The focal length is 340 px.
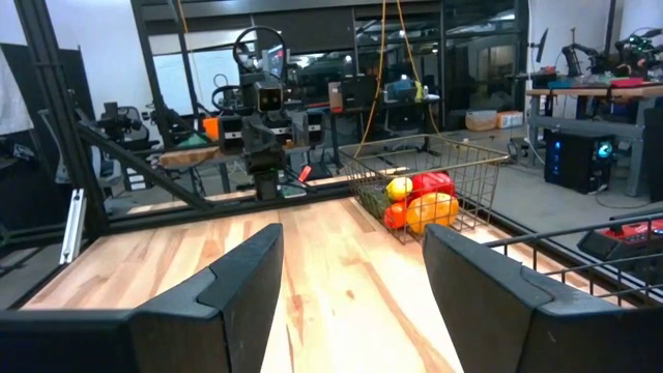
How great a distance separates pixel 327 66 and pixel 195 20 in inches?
68.15

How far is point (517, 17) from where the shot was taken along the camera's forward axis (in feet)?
15.80

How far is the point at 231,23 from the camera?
4.21 metres

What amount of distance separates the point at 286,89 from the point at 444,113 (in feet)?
15.65

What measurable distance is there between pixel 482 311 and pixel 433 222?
0.49 m

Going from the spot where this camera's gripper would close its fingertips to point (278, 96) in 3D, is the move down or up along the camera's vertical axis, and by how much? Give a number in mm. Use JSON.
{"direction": "up", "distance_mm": 173}

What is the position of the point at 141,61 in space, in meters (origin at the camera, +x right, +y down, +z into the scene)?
(-2.086, -1.361, 3.697)

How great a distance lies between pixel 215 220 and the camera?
737mm

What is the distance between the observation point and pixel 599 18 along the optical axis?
3.85 meters

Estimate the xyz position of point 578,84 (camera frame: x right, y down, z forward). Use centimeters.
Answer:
(229.1, -92.2, 306.5)

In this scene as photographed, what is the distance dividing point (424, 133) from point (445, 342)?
4693mm

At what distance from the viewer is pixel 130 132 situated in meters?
2.15

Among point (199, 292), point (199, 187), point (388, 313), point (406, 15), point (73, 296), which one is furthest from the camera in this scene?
point (406, 15)

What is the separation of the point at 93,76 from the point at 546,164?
4752 mm

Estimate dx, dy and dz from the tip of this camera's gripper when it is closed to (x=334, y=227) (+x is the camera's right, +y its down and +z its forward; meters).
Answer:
(-0.002, 0.062, 0.523)

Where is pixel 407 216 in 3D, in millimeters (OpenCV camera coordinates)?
(129, 52, 557)

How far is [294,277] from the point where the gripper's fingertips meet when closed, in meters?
0.39

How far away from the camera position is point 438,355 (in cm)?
31.6

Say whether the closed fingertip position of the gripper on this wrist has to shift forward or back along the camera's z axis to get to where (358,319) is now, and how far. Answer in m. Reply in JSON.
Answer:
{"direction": "forward", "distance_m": 0.268}

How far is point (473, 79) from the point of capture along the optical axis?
4920 millimetres

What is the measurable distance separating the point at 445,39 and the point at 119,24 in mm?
4098

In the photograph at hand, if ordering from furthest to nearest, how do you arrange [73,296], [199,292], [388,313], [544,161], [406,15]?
[406,15]
[544,161]
[73,296]
[388,313]
[199,292]

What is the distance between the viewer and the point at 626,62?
2954 millimetres

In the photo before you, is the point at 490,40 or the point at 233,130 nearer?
the point at 233,130

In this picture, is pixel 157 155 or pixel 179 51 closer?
pixel 157 155

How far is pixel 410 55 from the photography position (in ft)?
15.18

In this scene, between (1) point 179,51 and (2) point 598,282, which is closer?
(2) point 598,282
